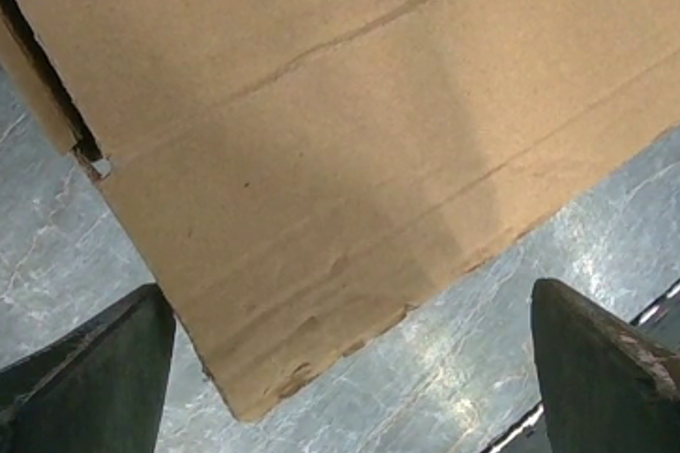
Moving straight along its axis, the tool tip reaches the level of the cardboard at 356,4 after 3.3 cm.
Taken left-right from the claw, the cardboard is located 0.3 cm to the right.
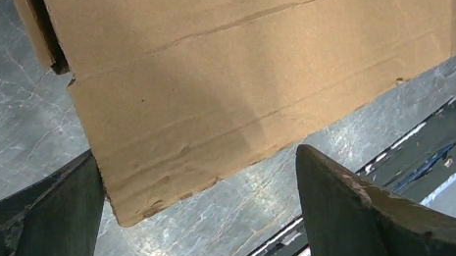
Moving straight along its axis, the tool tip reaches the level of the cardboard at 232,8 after 3.1 cm.
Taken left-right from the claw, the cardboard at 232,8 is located 1.3 cm to the right.
